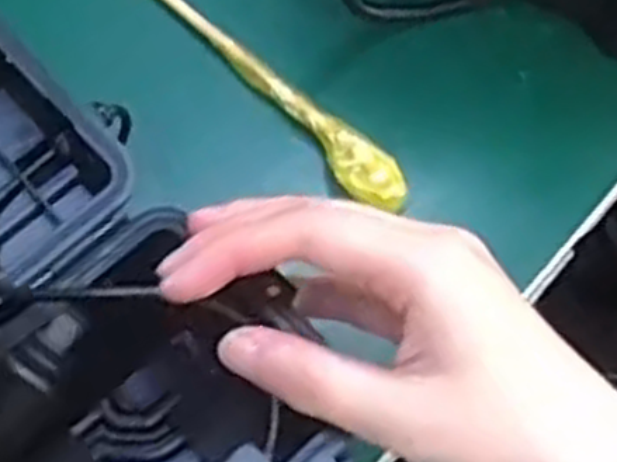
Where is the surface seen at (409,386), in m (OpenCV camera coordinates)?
(0.028, 0.044, 0.325)

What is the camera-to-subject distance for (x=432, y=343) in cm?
32.5

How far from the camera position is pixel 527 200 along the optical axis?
1.670 ft

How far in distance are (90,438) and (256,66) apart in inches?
6.64

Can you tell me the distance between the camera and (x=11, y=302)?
34.4 cm

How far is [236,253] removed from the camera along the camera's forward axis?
1.079 ft

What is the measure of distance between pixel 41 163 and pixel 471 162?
0.662ft

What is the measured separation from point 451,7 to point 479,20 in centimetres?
1.4

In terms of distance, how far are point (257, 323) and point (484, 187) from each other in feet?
0.64

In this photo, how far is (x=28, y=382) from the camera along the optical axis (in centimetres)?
29.8

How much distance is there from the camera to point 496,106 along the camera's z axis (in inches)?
19.71

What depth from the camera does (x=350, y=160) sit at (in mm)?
457

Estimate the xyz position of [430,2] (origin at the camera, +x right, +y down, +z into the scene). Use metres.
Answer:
(0.053, -0.100, 0.490)

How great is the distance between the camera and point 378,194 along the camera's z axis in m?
0.45

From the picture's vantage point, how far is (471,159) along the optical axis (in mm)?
511

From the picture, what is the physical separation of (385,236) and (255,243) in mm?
38

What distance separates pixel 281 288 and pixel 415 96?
178mm

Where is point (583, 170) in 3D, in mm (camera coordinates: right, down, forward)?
(119, -27, 500)
